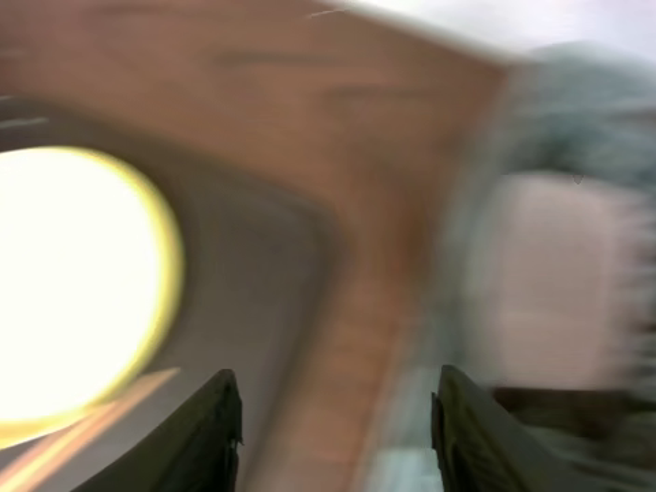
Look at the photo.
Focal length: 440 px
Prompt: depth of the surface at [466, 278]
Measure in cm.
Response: 30 centimeters

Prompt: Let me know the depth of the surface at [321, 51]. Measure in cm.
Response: 37 centimeters

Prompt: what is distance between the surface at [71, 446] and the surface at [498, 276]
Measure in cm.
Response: 29 centimeters

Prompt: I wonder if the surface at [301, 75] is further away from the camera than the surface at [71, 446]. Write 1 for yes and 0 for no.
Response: 1

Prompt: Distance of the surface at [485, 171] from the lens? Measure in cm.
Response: 33 centimeters

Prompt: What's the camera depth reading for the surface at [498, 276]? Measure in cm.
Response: 30 centimeters

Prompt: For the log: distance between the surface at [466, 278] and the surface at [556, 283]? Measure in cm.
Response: 6 centimeters

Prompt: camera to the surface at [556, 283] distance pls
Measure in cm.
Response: 30 centimeters

